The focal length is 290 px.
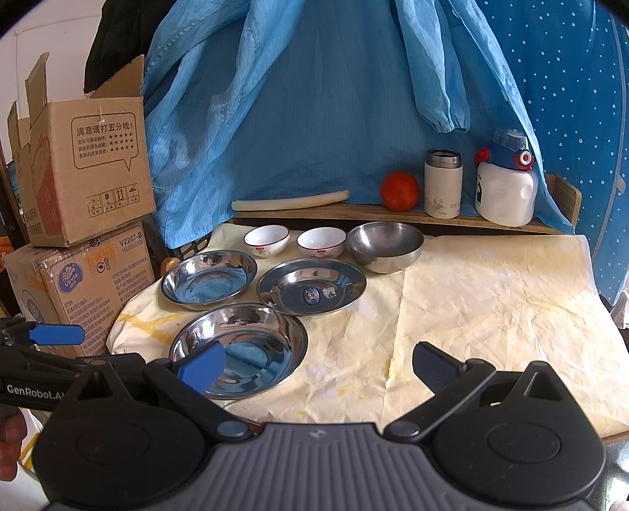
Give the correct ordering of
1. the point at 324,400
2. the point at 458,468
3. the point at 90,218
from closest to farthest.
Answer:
the point at 458,468 < the point at 324,400 < the point at 90,218

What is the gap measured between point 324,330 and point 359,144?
352 mm

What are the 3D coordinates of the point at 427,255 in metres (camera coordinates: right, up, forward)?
(0.201, 0.001, 0.491)

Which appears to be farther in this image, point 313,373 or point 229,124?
point 229,124

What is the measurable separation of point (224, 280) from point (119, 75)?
43.9cm

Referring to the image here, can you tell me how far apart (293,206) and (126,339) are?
0.39 meters

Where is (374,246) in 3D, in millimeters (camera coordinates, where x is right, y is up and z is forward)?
(102, 15, 492)

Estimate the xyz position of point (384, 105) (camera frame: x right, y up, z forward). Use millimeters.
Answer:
(120, 261, 446)

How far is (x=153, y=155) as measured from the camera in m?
0.42

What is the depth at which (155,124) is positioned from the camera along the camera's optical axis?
15.25 inches

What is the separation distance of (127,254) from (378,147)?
48.0 cm

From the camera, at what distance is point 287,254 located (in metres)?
0.56

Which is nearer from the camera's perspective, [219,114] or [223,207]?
[219,114]

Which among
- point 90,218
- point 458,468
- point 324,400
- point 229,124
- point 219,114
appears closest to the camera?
point 458,468

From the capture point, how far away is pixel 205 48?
1.172 ft

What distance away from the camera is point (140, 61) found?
344 millimetres

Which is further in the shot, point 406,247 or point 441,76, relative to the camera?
point 406,247

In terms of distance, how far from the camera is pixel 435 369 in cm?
10.2

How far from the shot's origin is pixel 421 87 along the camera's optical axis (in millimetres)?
365

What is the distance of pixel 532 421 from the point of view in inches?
1.76

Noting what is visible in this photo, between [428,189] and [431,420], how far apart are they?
46.9 centimetres

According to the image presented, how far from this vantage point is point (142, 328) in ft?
1.23

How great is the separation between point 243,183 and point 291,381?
0.43 meters
